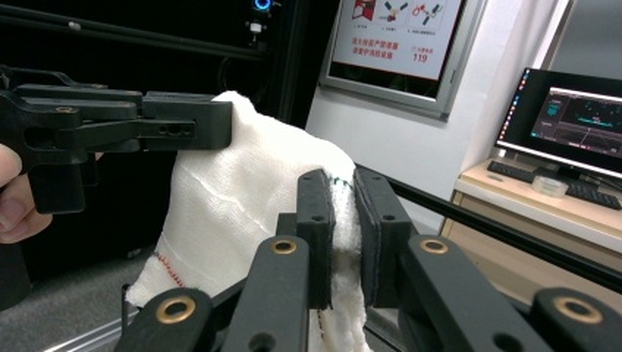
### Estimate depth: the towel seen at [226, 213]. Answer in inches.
It's about 5.9 inches away.

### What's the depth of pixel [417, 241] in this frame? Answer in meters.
Around 0.073 meters.

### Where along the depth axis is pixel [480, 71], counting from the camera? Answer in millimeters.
Its depth is about 1080 millimeters.

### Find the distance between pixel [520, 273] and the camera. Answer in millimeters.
The camera is 1126 millimeters from pixel [520, 273].

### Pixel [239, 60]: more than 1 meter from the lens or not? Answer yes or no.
Yes

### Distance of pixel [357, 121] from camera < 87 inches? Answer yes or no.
Yes

